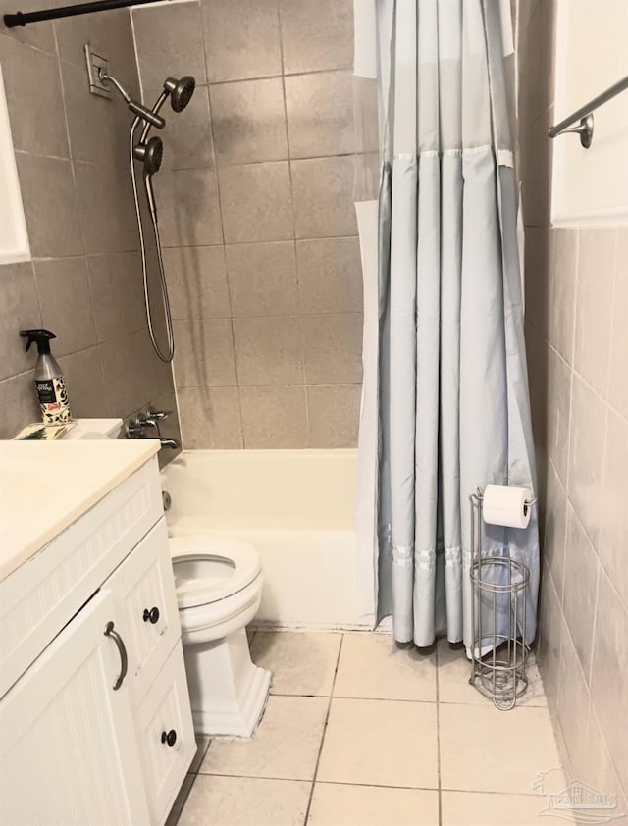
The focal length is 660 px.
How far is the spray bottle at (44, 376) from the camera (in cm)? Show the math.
Endpoints: (36, 328), (61, 424)
True span ≈ 25.9 cm
Span in pixels = √((61 - 36)² + (424 - 328)²) = 99 px
Distance from the camera = focal length × true span / span in pixels = 660 × 25.9 / 99 = 172.7 cm
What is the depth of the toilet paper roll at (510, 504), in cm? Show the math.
Endpoints: (481, 504), (533, 504)
True span ≈ 12.6 cm
Span in pixels = 533 - 481 = 52 px
Distance from the camera = focal length × true span / span in pixels = 660 × 12.6 / 52 = 159.9 cm
